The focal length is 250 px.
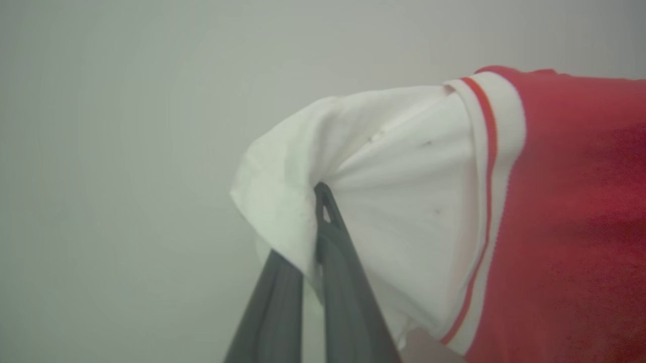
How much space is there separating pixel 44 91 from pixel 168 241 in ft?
0.749

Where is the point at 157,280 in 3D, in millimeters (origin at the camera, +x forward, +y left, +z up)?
(322, 216, -143)

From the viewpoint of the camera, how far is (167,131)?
0.276 meters

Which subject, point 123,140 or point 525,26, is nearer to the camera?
point 525,26

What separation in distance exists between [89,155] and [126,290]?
0.613 ft

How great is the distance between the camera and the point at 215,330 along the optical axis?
0.334m

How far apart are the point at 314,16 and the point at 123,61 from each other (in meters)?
0.217

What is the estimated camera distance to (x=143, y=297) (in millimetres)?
330

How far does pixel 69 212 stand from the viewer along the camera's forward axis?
30.8 centimetres

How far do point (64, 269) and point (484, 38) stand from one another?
59.5cm

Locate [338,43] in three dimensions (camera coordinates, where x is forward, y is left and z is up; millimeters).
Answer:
(258, -19, 136)

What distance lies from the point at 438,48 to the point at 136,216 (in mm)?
394

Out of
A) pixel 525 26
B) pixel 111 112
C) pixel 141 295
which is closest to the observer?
pixel 525 26

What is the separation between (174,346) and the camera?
0.346m

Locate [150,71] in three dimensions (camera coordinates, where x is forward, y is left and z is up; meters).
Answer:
(0.265, 0.186, 0.111)

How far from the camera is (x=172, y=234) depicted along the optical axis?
30.5 cm

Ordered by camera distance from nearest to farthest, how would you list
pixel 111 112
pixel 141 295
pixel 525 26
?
pixel 525 26
pixel 111 112
pixel 141 295

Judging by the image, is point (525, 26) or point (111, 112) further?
point (111, 112)

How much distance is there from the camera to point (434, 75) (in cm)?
24.7

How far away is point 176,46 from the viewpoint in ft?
0.864

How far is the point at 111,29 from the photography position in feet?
0.866

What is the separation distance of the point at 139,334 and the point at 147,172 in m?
0.248

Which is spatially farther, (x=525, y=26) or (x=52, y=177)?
(x=52, y=177)
